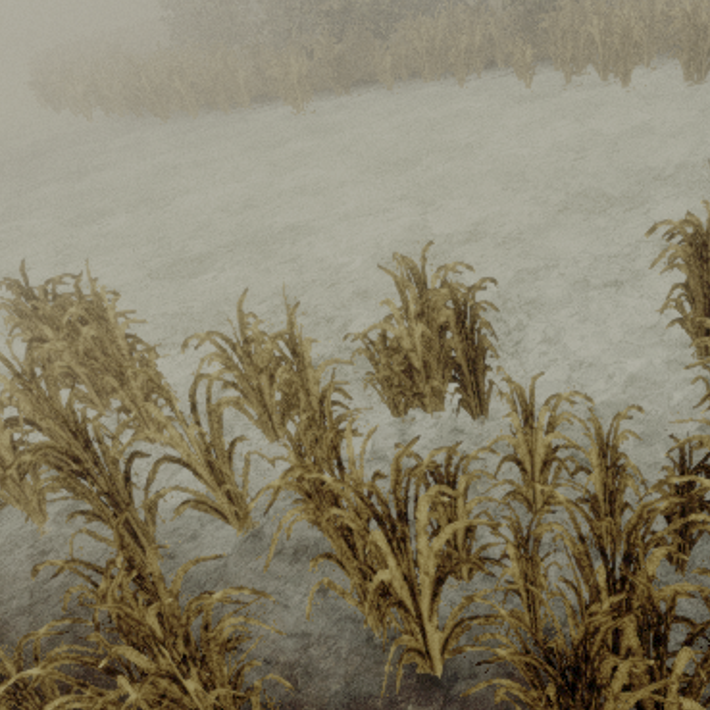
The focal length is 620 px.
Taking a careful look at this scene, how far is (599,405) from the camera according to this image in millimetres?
6043

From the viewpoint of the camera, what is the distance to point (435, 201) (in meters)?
11.4

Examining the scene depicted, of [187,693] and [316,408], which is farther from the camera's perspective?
[316,408]

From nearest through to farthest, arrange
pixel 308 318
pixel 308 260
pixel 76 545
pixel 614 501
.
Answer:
pixel 614 501, pixel 76 545, pixel 308 318, pixel 308 260

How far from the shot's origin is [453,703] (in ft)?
13.4

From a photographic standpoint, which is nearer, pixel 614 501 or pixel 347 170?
pixel 614 501

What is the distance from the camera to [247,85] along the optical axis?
864 inches

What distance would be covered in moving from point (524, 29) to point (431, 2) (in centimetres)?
624

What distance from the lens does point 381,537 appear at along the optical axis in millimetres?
3439

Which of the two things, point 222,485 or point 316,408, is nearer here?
point 222,485

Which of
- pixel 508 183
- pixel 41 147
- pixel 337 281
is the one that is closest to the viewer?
pixel 337 281

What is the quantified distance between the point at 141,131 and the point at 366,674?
69.8 ft

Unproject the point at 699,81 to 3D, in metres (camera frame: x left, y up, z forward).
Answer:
(-8.02, 6.37, 13.28)

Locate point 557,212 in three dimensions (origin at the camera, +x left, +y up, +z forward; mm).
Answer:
(-3379, 2384, 9815)

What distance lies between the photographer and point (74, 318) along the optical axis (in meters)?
6.74

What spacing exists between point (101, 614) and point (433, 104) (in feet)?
50.2

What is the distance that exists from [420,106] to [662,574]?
15296 mm

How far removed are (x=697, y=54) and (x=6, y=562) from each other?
1567cm

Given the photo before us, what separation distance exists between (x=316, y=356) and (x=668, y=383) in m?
4.20

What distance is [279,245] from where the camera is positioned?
1132cm

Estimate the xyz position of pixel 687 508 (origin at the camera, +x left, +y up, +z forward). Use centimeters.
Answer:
(-226, -103, 400)

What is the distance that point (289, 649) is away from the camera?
15.6ft
